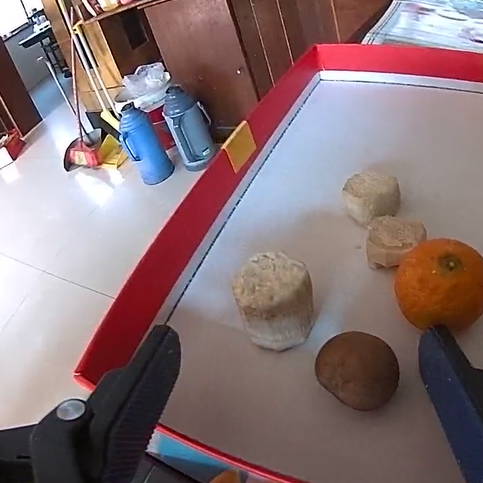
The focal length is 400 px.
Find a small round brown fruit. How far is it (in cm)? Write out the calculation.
Position in the image: (357, 367)
Edge pixels: (337, 398), (381, 339)
Span in pixels = √((381 - 337)² + (398 - 339)²) = 74 px
Real span ≈ 2.2 cm
Distance from the camera = focal length × real span / span in pixels = 400 × 2.2 / 74 = 11.9 cm
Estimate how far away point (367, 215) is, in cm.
16.6
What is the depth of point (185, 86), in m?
1.61
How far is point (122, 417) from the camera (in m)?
0.07
